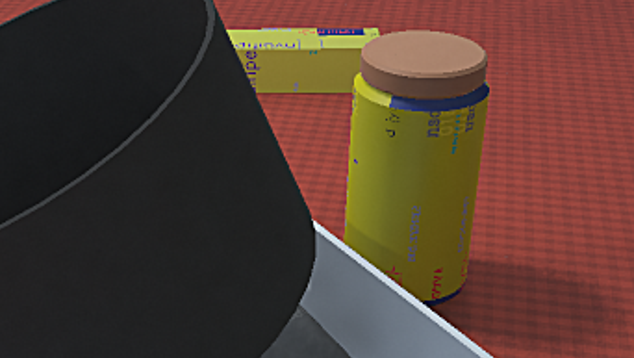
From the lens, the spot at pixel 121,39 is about 55 cm away.
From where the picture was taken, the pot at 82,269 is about 40 cm away.
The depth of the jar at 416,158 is 63 cm.
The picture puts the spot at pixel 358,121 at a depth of 65 cm.
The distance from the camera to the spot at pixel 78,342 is 41 cm.
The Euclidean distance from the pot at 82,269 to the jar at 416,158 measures 28 cm.
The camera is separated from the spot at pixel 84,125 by 58 cm.
